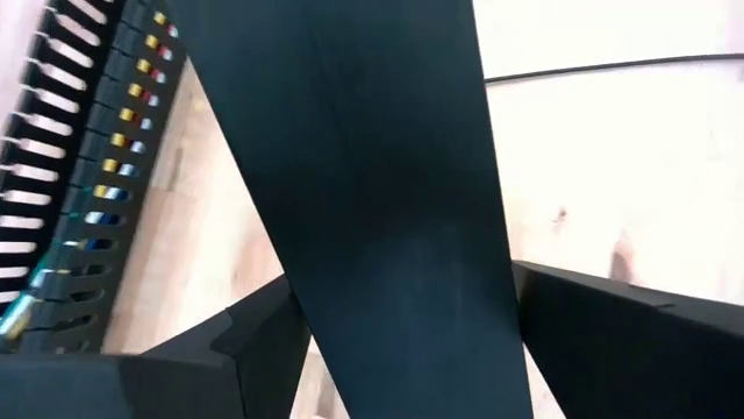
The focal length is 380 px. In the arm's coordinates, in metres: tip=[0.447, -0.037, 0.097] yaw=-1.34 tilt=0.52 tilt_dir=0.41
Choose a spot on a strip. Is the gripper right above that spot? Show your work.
Strip: at (372, 210)
Where the gripper would land: (409, 276)
Error right in the image ≈ -0.007 m
Error up in the image ≈ 0.014 m
Image right, in the arm's axes = (cos(yaw), sin(yaw)) = (cos(-1.34), sin(-1.34)) = (0.229, -0.973)
Image up, in the arm's axes = (-sin(yaw), cos(yaw)) = (0.973, 0.229)
Move = error right × image right + error up × image up = -0.007 × (0.229, -0.973) + 0.014 × (0.973, 0.229) = (0.012, 0.010) m
Target = tip + move = (0.447, -0.037) + (0.012, 0.010) = (0.459, -0.027) m
Distance to move = √(0.012² + 0.010²) = 0.016 m
Lined up (within 0.02 m)? 0.016 < 0.02, so yes
